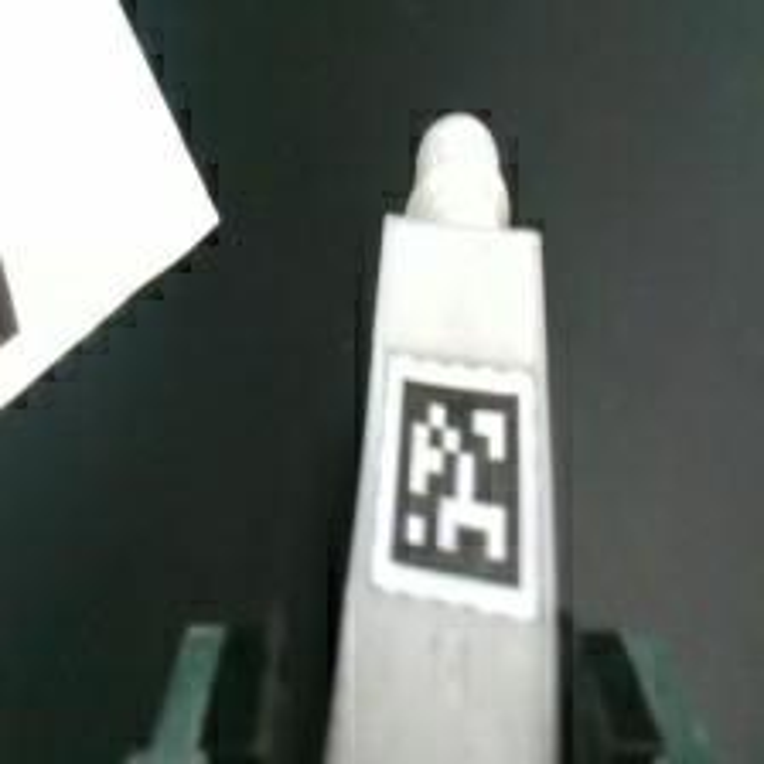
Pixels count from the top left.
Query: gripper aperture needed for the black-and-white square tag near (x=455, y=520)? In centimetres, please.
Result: 2.4
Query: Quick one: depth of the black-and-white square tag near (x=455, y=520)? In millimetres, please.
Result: 83
